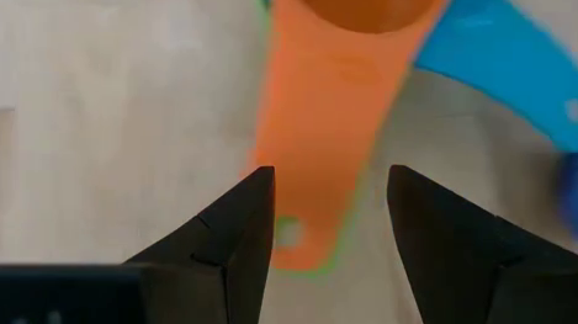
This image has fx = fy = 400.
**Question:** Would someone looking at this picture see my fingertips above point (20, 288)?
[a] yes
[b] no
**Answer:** a

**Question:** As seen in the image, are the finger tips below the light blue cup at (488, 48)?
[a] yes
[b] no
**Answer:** a

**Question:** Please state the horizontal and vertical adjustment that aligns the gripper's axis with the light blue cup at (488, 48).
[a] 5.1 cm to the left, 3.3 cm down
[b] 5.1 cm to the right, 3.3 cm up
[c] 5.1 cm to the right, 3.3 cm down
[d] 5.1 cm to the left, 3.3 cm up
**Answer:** b

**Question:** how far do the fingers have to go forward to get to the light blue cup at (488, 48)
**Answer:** 3.2 cm.

